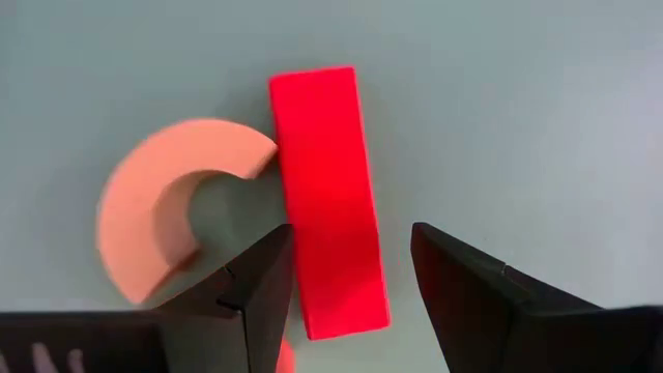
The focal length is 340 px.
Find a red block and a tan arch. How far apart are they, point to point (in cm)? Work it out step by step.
Red block: at (323, 156), depth ≈ 10.3 cm
Tan arch: at (146, 241), depth ≈ 9.4 cm
Offset in the image plane ≈ 5.5 cm
Depth offset = 10.3 - 9.4 = 0.9 cm
Straight-line distance = √(offset in the image plane² + depth offset²) = √(5.5² + 0.9²) = 5.6 cm
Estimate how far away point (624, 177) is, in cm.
13.0
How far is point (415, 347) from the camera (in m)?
0.127
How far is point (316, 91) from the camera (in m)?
0.102
